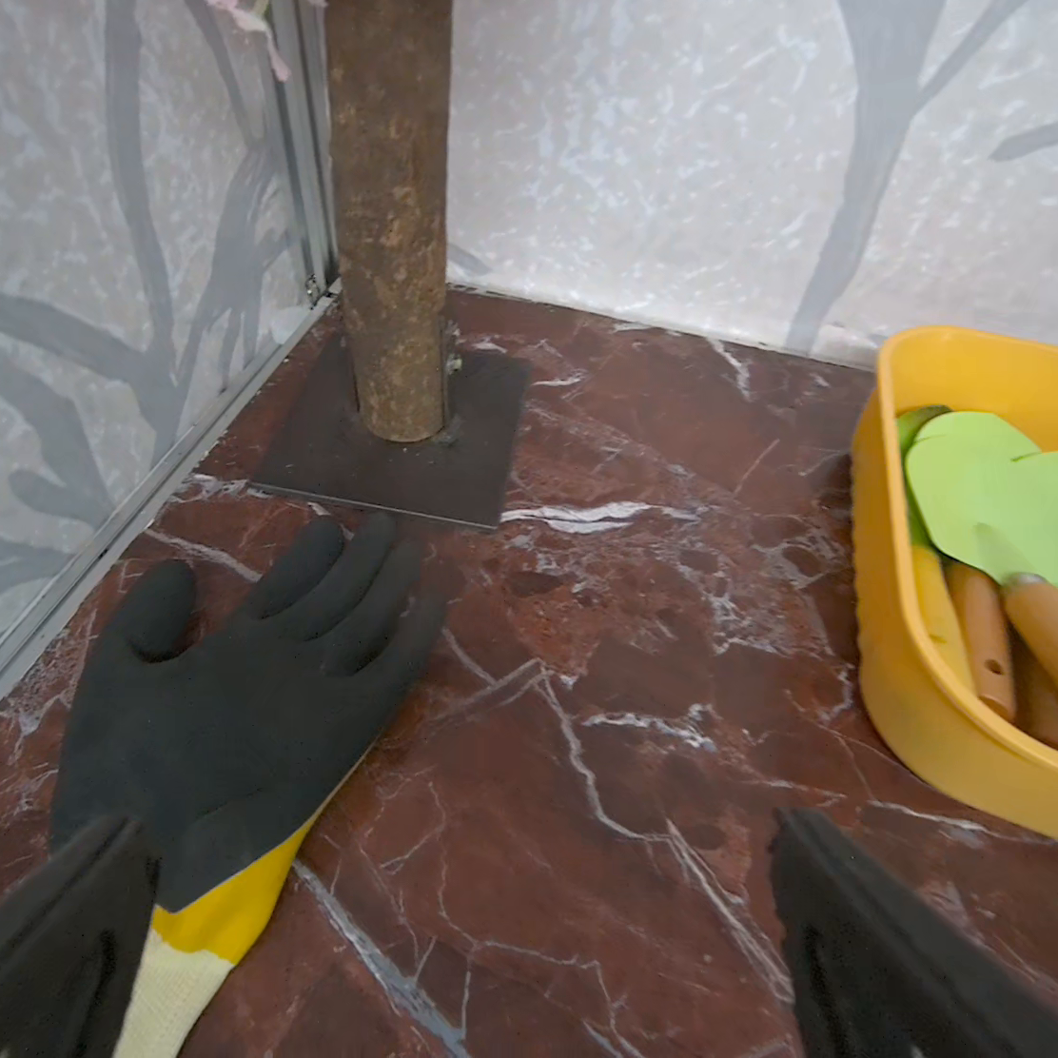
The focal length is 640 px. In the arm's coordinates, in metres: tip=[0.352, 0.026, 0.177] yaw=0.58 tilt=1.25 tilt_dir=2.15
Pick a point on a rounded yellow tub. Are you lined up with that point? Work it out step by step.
Rounded yellow tub: at (1028, 380)
Where the gripper would land if it went straight down: (447, 1019)
Offset right in the picture: about 0.324 m
Offset up in the picture: about 0.260 m
Picture right, in the arm's axes = (cos(yaw), sin(yaw)) = (cos(0.58), sin(0.58)) = (0.836, 0.548)
Picture up, in the arm's axes = (-sin(yaw), cos(yaw)) = (-0.548, 0.836)
Move = offset right * picture right + offset up * picture up = 0.324 * (0.836, 0.548) + 0.260 * (-0.548, 0.836) = (0.128, 0.395) m
New position = tip + move = (0.352, 0.026) + (0.128, 0.395) = (0.480, 0.421) m
Distance to move = sqrt(0.128^2 + 0.395^2) = 0.415 m
Lined up (within 0.02 m)? 0.415 >= 0.02, so no
